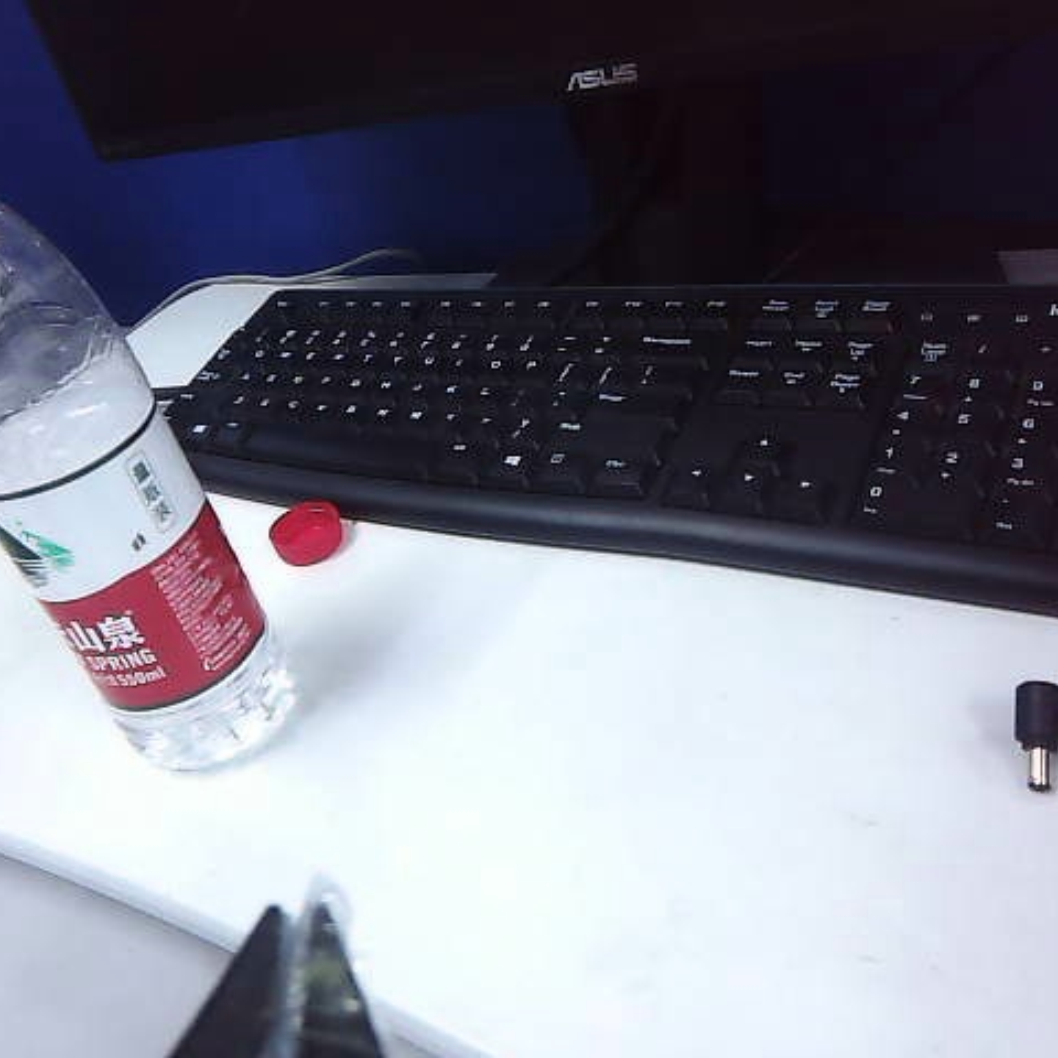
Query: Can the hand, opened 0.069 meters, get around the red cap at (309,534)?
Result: Yes.
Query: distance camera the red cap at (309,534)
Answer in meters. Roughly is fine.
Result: 0.44 meters.
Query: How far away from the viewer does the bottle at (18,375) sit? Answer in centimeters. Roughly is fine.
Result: 27 centimeters.
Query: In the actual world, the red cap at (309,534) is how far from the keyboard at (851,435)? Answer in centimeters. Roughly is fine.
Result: 22 centimeters.
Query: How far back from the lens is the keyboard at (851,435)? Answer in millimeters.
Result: 363 millimeters.
